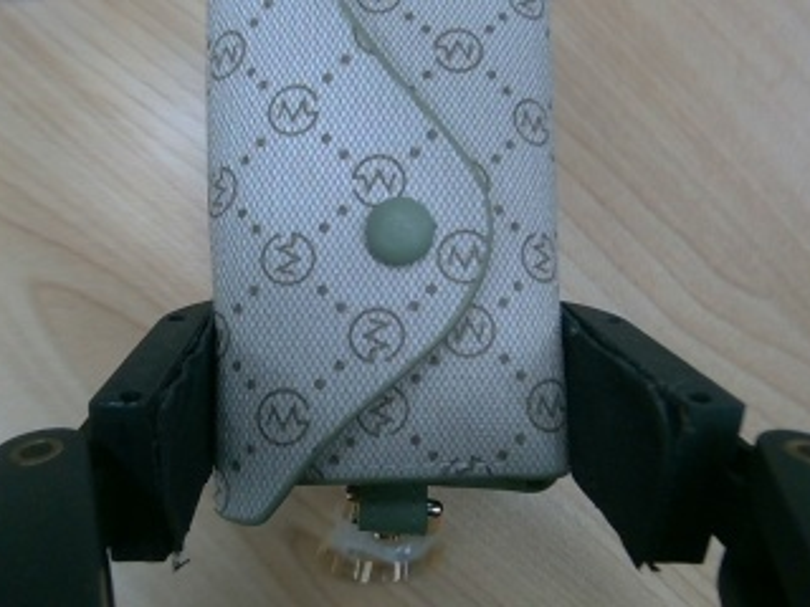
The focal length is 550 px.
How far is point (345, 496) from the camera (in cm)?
13.6
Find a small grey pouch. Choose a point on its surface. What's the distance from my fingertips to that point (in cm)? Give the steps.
Where the fingertips would meet: pixel (384, 335), depth ≈ 11.2 cm
Small grey pouch: pixel (380, 254), depth ≈ 8.4 cm
Ahead = object depth − fingertip depth = 8.4 − 11.2 = -2.8 cm
Right of the fingertips ≈ -0.3 cm
Down from the fingertips ≈ -1.4 cm
Straight-line distance = √(ahead² + right² + down²) = √((-2.8)² + (-0.3)² + (-1.4)²) = 3.1 cm
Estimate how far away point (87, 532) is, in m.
0.05
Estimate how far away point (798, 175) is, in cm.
14.9
